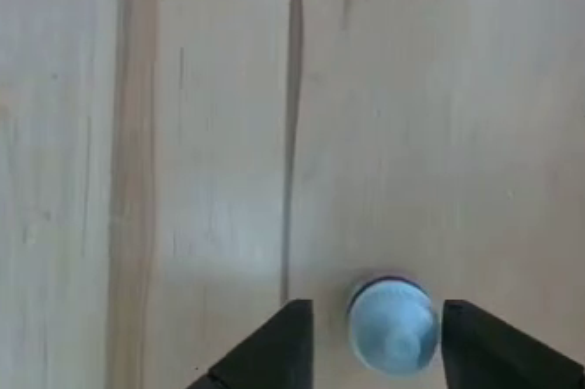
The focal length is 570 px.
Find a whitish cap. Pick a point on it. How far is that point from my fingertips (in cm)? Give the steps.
Where the fingertips would meet: pixel (390, 331), depth ≈ 10.9 cm
Whitish cap: pixel (393, 325), depth ≈ 11.4 cm
Forward = object depth - fingertip depth = 11.4 - 10.9 = 0.5 cm
Right of the fingertips ≈ 0.1 cm
Down from the fingertips ≈ 0.0 cm
Straight-line distance = √(forward² + right² + down²) = √(0.5² + 0.1² + 0.0²) = 0.5 cm
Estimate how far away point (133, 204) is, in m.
0.142
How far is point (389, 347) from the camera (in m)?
0.114
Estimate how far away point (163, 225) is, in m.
0.142
